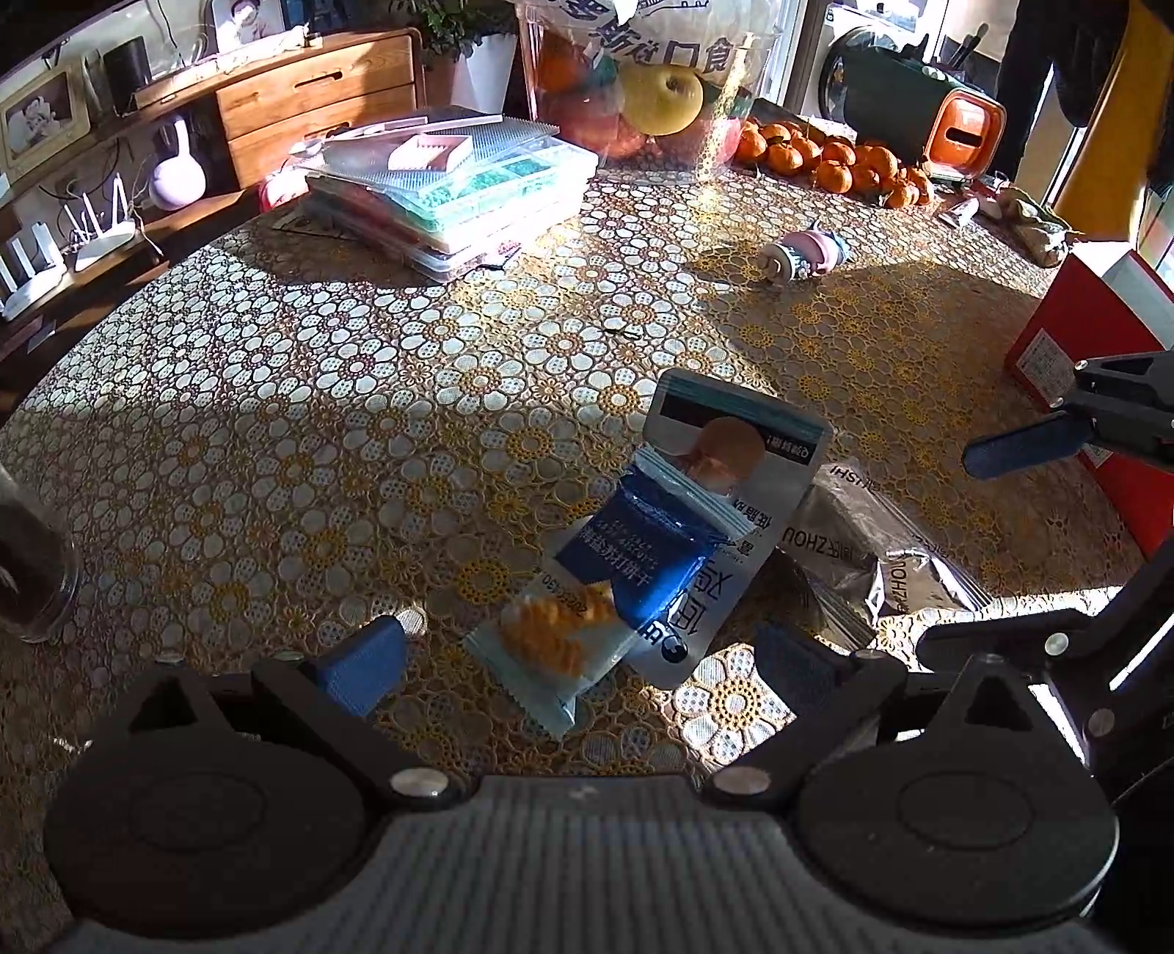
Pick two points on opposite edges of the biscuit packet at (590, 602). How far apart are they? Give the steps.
Real size ~ 9.8 cm
Opposite edges: (509, 691), (700, 483)
Size in the image = sqrt((700 - 509)**2 + (691 - 483)**2) = 282 px
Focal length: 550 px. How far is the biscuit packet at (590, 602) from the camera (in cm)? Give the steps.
Distance = focal length * real size / size in the image = 550 * 9.8 / 282 = 19.1 cm
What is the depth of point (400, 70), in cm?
104.7
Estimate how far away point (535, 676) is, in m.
0.172
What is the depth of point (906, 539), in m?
0.170
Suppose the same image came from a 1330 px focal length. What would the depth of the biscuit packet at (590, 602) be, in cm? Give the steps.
Distance = focal length * real size / size in the image = 1330 * 9.8 / 282 = 46.2 cm
